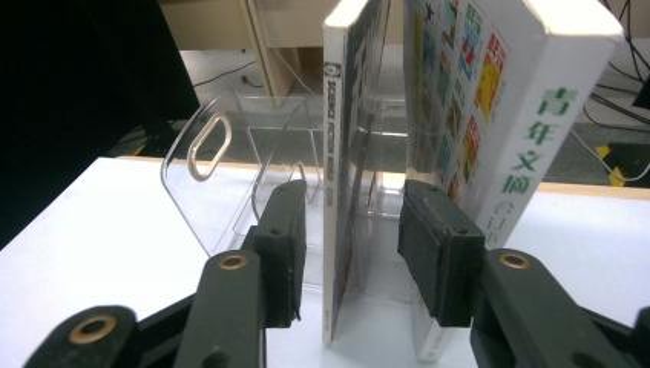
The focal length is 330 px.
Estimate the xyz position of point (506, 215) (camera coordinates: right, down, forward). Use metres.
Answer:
(0.072, 0.012, 0.132)

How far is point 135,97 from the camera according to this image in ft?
4.677

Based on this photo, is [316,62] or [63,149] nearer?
[63,149]

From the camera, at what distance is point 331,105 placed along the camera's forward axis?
103 mm

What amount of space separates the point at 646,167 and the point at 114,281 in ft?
5.209

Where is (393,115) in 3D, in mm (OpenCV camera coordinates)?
(69, -69, 335)

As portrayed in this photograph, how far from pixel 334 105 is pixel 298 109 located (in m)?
0.255

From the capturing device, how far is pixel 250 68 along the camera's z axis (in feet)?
7.113

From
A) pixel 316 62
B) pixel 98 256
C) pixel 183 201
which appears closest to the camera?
pixel 183 201

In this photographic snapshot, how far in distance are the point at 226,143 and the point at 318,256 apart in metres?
0.155

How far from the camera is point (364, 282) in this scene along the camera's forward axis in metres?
0.323

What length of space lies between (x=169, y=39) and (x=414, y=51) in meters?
1.297

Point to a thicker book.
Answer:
(491, 115)

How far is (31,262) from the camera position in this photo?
404 millimetres

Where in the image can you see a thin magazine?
(342, 154)

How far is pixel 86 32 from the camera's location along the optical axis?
1258mm

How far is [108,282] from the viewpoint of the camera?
36.9cm

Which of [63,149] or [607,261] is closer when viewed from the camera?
[607,261]

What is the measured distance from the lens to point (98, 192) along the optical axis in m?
0.482
